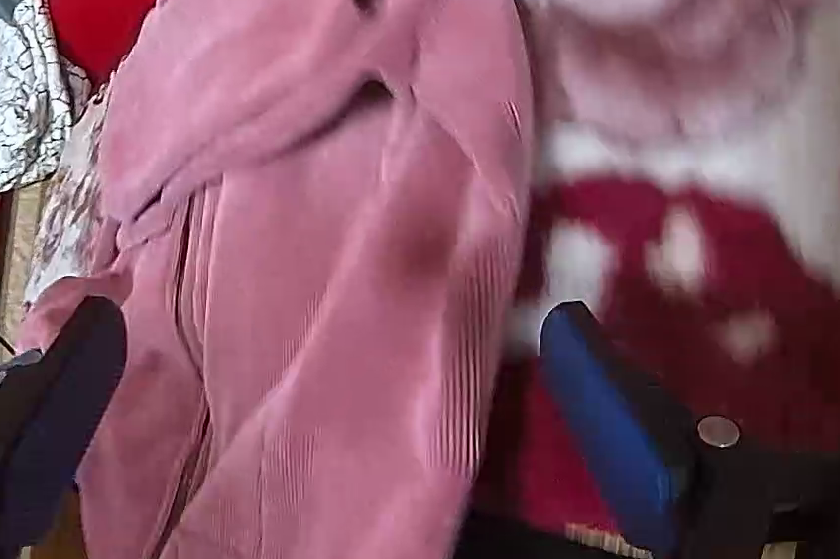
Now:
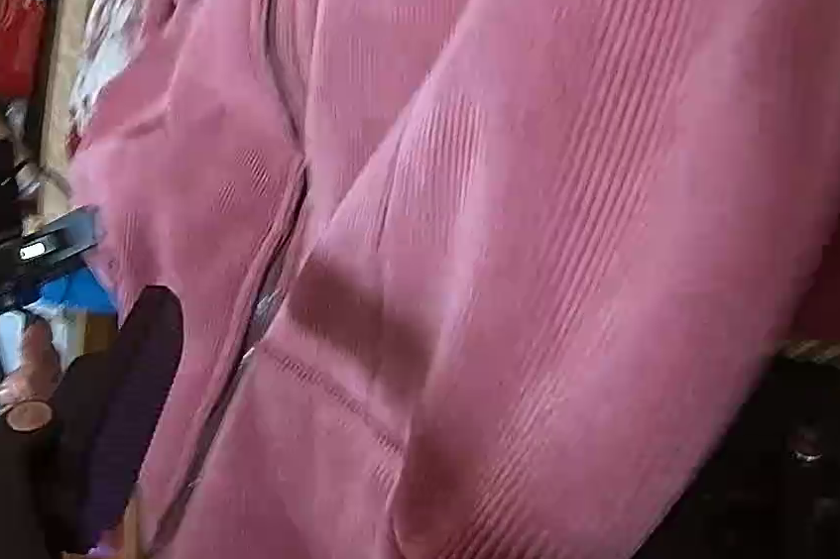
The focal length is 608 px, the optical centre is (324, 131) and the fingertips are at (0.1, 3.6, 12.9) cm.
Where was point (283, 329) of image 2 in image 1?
[197, 517]
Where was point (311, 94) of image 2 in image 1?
[215, 369]
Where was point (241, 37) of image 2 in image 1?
[162, 304]
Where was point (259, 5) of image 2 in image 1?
[171, 288]
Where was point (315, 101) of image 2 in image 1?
[209, 374]
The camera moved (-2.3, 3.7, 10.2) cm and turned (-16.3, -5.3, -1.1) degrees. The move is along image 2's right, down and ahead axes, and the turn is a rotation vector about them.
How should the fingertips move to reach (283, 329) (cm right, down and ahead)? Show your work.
Match in image 1: (197, 517)
Lens distortion: too large to triangulate
Depth by eye ~ 15.1 cm
Right of the camera ~ -1.1 cm
Down from the camera ~ 5.1 cm
Offset = (right, down, depth) - fingertips = (-1.1, 5.1, 15.1) - (0.1, 3.6, 12.9) = (-1.2, 1.5, 2.2) cm
Between the fingers? no
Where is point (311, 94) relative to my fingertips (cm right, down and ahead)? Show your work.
Match in image 1: (215, 369)
Lens distortion: too large to triangulate
Depth by eye ~ 16.1 cm
Right of the camera = (x - centre x) * depth / focal length = (311 - 324) * 16.1 / 608 = -0.3 cm
Down from the camera = (y - centre y) * depth / focal length = (94 - 131) * 16.1 / 608 = -1.0 cm
Offset = (right, down, depth) - fingertips = (-0.3, -1.0, 16.1) - (0.1, 3.6, 12.9) = (-0.4, -4.6, 3.2) cm
Between the fingers? no
